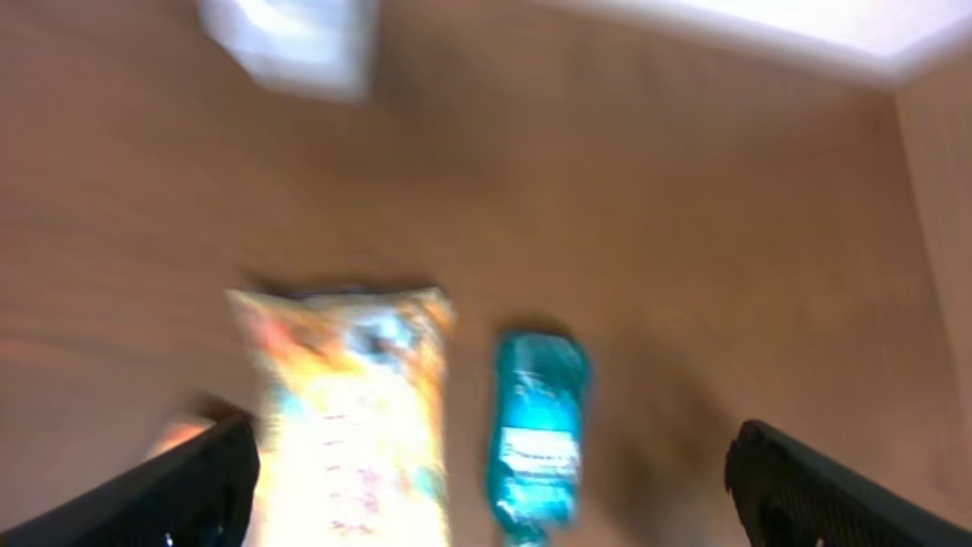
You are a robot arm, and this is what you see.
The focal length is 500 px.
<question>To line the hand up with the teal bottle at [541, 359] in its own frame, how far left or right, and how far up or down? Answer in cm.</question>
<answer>The in-plane displacement from the gripper axis to the teal bottle at [541, 359] amounts to 4.1 centimetres right and 15.6 centimetres down.</answer>
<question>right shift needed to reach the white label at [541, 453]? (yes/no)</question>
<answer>yes</answer>
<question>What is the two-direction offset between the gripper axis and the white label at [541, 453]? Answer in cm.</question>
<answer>To line the gripper up with the white label at [541, 453] in its own frame, it should move 3.9 centimetres right and 20.9 centimetres down.</answer>
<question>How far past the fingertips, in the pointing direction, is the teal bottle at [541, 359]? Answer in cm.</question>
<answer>Moving straight along its axis, the tool tip reaches the level of the teal bottle at [541, 359] after 24.5 centimetres.</answer>
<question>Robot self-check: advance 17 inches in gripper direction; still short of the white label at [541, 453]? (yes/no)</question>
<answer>no</answer>
